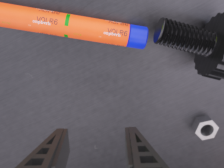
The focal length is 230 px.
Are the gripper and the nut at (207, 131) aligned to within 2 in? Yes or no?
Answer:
No.
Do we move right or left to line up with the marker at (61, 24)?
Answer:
Left.
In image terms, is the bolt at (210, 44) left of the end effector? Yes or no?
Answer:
No.
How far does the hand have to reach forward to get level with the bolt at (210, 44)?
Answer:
5 cm.
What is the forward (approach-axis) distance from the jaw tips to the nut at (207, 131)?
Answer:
8 cm.
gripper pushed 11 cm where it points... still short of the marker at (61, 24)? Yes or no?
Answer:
No.
